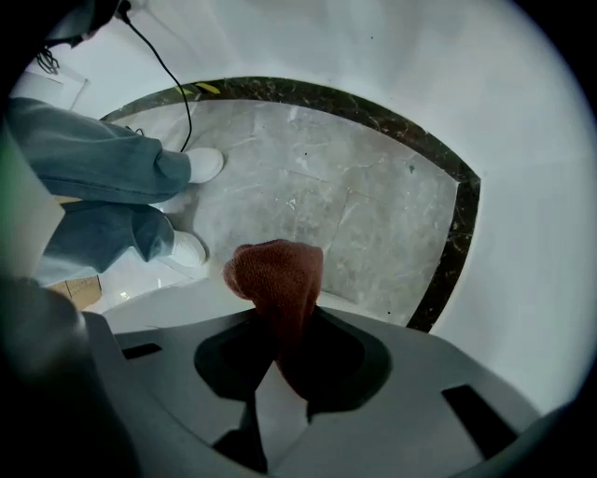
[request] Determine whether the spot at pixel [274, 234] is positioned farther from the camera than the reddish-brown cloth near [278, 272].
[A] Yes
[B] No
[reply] A
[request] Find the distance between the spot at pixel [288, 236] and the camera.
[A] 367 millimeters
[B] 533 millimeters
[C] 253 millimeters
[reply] A
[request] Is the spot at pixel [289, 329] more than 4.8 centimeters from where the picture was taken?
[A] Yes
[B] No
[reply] A
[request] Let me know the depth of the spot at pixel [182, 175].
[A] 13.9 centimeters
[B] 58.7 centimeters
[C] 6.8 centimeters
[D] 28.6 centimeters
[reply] D
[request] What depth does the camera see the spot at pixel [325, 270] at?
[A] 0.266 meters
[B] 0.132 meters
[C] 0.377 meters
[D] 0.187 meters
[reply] C
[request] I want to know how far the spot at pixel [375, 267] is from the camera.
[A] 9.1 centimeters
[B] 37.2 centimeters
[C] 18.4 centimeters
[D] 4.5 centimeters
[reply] B
